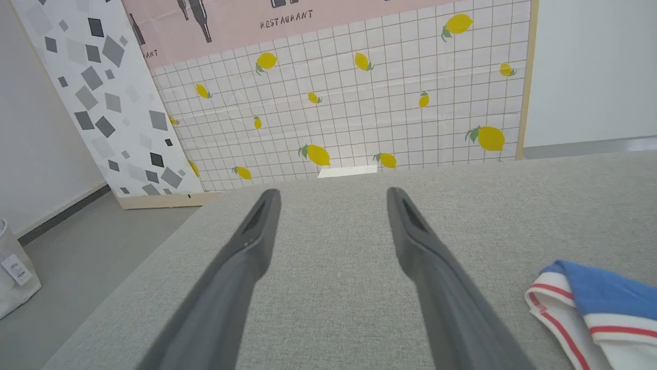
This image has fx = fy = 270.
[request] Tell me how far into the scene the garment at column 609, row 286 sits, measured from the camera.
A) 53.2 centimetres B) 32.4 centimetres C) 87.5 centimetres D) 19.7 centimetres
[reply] D) 19.7 centimetres
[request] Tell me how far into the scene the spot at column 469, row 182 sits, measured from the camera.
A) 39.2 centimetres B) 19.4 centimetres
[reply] A) 39.2 centimetres
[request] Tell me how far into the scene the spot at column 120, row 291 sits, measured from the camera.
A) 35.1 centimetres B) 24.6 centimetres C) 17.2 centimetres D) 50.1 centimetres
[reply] A) 35.1 centimetres
